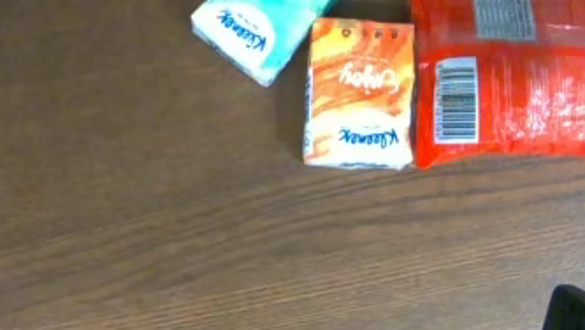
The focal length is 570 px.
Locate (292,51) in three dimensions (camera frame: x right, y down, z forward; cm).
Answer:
(0.0, -5.8, 28.9)

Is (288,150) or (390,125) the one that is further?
(288,150)

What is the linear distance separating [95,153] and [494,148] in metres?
0.21

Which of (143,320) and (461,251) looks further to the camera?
(461,251)

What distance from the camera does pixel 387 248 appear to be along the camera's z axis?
1.010 ft

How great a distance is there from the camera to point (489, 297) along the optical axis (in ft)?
1.02

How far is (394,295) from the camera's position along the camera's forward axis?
1.000ft

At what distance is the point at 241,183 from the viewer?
0.996 ft

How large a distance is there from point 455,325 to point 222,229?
0.431 feet

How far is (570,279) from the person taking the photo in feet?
1.04

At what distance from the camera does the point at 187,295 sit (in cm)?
29.2

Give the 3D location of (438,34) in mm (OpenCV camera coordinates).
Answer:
(75, -68, 295)

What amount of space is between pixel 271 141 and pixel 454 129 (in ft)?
0.31

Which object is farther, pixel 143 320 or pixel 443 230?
pixel 443 230

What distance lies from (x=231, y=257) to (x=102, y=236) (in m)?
0.07

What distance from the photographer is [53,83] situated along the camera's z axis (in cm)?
29.9

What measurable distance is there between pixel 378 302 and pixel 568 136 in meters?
0.13

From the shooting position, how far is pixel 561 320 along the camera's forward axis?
9.4 cm

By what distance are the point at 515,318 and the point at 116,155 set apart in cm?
22.7

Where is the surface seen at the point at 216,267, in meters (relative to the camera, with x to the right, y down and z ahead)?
(-0.039, 0.052, 0.296)

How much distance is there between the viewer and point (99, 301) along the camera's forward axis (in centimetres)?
28.7
